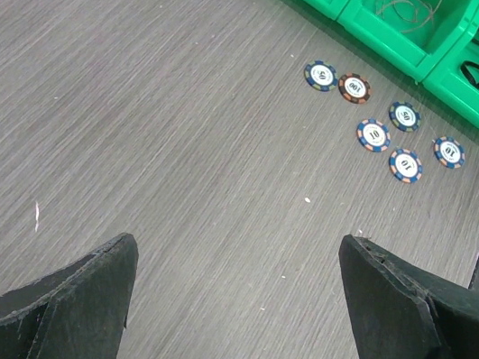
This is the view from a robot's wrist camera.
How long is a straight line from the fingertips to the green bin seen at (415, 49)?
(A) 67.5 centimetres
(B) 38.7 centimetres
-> (B) 38.7 centimetres
